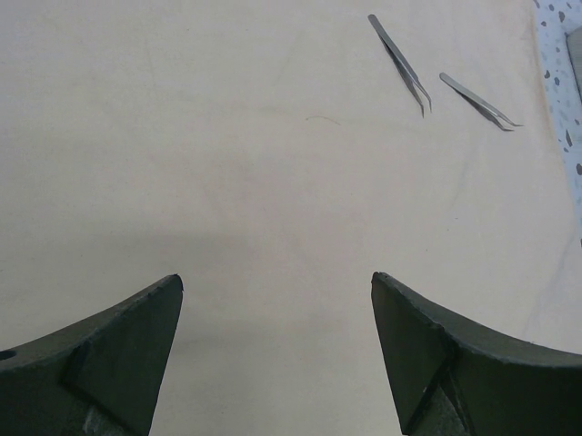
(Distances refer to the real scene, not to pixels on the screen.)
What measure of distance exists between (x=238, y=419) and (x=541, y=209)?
392 mm

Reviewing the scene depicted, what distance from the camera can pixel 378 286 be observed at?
137 mm

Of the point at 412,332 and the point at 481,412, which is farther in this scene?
the point at 412,332

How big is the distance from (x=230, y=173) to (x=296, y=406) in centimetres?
16.7

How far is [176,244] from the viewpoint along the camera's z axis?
0.227m

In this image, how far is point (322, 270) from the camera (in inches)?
10.54

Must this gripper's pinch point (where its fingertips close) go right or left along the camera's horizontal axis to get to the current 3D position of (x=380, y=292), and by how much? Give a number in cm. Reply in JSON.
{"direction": "right", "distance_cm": 4.0}

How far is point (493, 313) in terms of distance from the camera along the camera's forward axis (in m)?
0.332

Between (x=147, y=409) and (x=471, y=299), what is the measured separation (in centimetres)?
29.9

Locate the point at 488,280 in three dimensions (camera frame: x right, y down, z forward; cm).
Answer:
(18.6, 5.7, 34.1)

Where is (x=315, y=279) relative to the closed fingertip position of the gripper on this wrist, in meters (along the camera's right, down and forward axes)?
(0.022, 0.019, 0.115)

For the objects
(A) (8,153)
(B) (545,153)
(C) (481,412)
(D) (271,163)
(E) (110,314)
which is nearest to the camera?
(C) (481,412)

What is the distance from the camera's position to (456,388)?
2.92 inches

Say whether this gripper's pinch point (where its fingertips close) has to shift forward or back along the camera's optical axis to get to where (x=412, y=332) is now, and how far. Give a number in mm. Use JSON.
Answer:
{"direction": "back", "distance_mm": 49}

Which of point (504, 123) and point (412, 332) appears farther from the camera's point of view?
point (504, 123)

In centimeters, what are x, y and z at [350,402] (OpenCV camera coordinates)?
(3.8, 13.0, 25.2)

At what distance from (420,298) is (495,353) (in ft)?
0.150

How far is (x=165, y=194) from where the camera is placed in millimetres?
231

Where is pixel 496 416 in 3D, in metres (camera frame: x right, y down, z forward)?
(0.035, 0.034, 0.061)

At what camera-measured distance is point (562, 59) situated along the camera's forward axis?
52.8 cm

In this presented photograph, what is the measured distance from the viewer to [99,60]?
0.766ft

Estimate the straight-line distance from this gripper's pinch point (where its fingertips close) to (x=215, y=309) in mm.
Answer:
97

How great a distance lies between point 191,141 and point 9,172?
4.15 inches

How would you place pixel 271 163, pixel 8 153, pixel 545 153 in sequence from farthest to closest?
1. pixel 545 153
2. pixel 271 163
3. pixel 8 153

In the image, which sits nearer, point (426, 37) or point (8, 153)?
point (8, 153)

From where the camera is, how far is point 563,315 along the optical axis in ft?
1.231

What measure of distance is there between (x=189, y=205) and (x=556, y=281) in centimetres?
39.2
